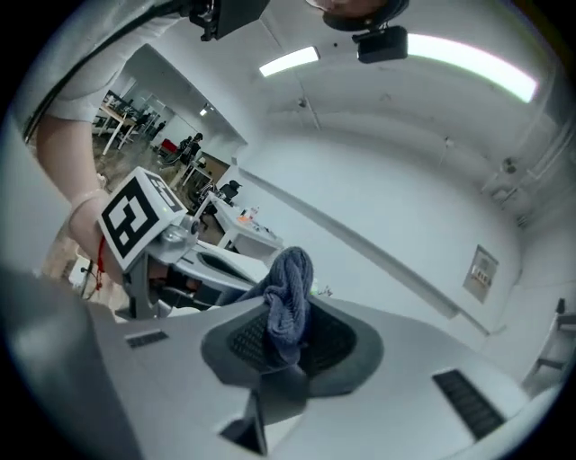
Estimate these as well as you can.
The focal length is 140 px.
How do the spot at pixel 229,149 and the spot at pixel 337,199 compare, which is closer to the camera? Return JSON. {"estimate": "spot at pixel 337,199"}
how far is it the spot at pixel 193,121 to the spot at pixel 337,199
Answer in m. Return JSON. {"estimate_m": 5.38}
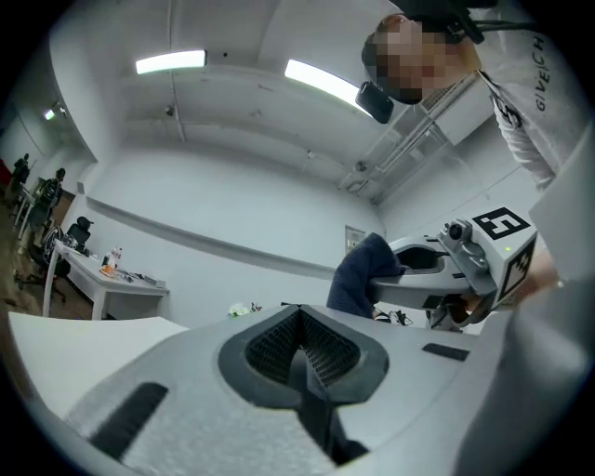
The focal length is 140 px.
How do the spot at pixel 312,231 and the spot at pixel 350,192 compare, which is closer to the camera? Return JSON. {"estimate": "spot at pixel 312,231"}
how far is it the spot at pixel 266,210 to the spot at pixel 337,163
Answer in m. Return JSON. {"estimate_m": 1.43}
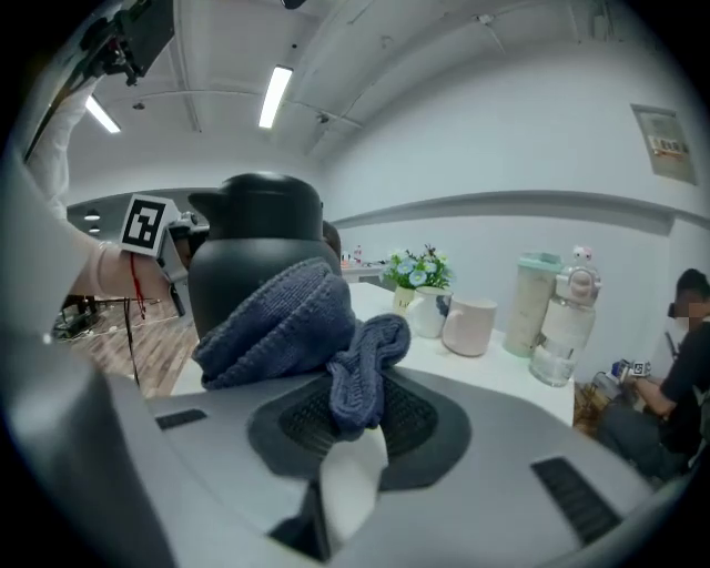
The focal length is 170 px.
How do the spot at pixel 470,149 and the spot at pixel 437,170 compare, which is closer to the camera? Return JSON. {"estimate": "spot at pixel 470,149"}
how far is it the spot at pixel 407,242 to the spot at pixel 264,161
Answer in m. Return JSON. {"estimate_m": 3.54}
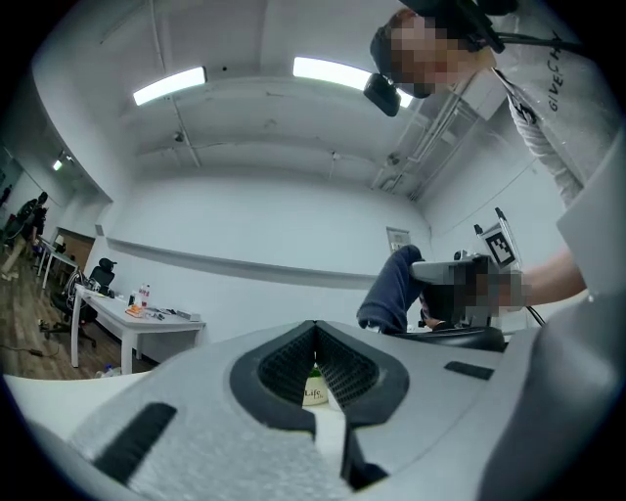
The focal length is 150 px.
how far is it the spot at pixel 258,161 to the spot at pixel 327,171
Answer in m. Return JSON. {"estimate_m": 1.18}
